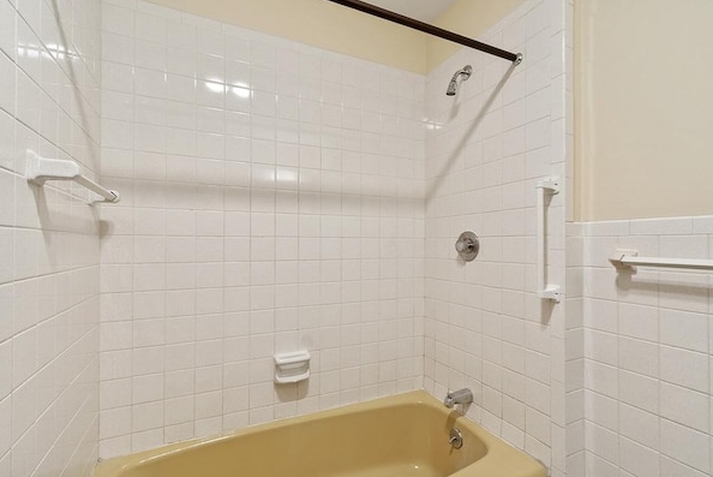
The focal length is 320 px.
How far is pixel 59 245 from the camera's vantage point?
881 mm

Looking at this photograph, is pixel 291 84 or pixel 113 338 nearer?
pixel 113 338

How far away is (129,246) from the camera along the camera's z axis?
132 centimetres

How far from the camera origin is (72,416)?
0.99 meters

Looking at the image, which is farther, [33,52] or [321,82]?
[321,82]

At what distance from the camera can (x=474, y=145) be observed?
153cm

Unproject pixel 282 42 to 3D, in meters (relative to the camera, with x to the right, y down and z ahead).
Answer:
(-0.36, -0.95, 1.56)

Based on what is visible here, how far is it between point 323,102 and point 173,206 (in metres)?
0.86

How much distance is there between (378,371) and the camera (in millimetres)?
1771

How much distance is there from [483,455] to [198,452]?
120 centimetres

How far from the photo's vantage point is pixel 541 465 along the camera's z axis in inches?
47.6

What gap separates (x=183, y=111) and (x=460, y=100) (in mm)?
1304

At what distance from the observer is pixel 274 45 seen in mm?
1535

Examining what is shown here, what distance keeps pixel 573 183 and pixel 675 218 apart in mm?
310

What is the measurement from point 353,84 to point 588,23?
40.2 inches

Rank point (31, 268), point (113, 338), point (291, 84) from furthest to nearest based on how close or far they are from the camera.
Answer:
point (291, 84) > point (113, 338) > point (31, 268)

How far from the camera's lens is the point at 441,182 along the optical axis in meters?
1.75

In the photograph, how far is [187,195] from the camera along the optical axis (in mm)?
1396

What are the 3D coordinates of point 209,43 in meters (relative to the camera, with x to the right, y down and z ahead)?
(-0.65, -0.86, 1.42)

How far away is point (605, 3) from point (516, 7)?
0.35 metres

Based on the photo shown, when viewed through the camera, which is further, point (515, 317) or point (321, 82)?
point (321, 82)

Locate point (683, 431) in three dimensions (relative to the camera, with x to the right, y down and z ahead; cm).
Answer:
(93, 55, 92)

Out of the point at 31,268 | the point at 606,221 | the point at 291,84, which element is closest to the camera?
the point at 31,268
